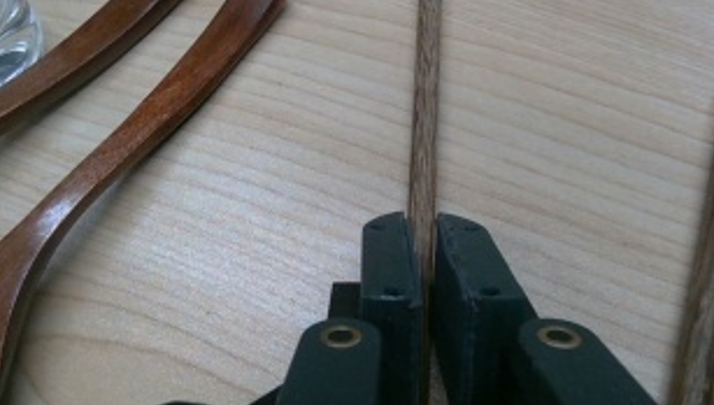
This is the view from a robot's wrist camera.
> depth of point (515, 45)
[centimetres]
15.0cm
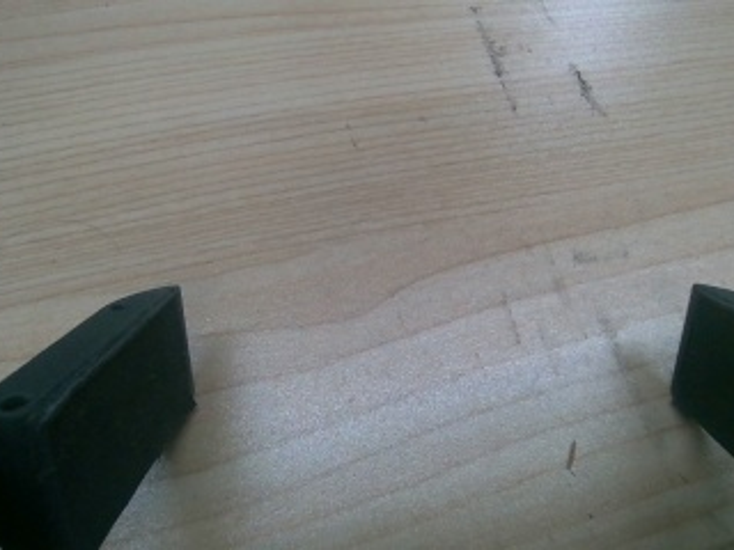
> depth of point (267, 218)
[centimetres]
11.7cm
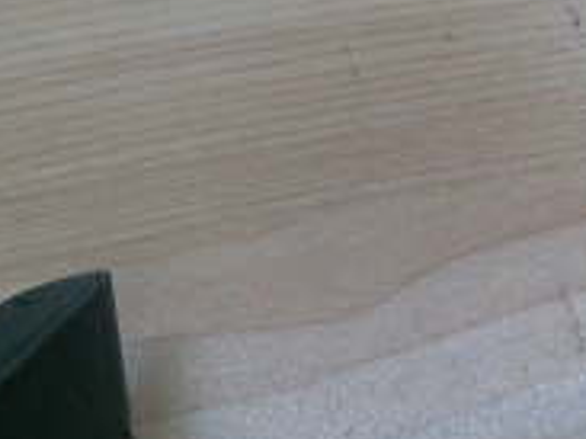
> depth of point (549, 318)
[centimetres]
10.0cm
